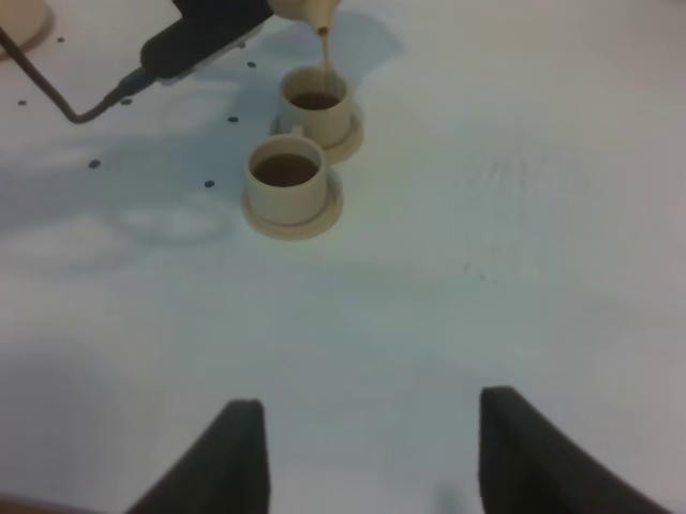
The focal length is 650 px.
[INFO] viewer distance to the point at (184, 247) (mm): 447
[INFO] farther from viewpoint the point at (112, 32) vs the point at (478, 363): point at (112, 32)
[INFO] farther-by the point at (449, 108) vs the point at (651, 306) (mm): 117
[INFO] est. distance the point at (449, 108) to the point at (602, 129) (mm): 122
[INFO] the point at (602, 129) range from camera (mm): 525
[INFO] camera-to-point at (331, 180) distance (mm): 475
